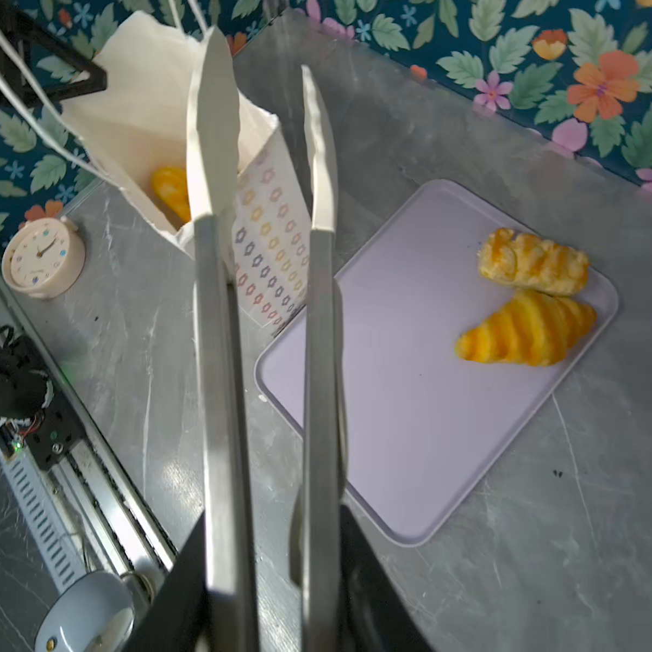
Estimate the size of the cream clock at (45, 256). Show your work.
Actual size ≈ 13.3 cm
Edge pixels: (17, 291), (72, 224)
Apparent size = √((72 - 17)² + (291 - 224)²) = 87 px
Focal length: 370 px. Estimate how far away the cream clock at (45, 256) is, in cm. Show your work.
Distance = focal length · actual size / apparent size = 370 · 13.3 / 87 = 56.6 cm
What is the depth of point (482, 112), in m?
0.564
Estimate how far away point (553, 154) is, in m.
0.515
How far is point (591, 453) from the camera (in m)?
0.391
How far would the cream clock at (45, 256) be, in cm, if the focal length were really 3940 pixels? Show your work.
Distance = focal length · actual size / apparent size = 3940 · 13.3 / 87 = 602.3 cm
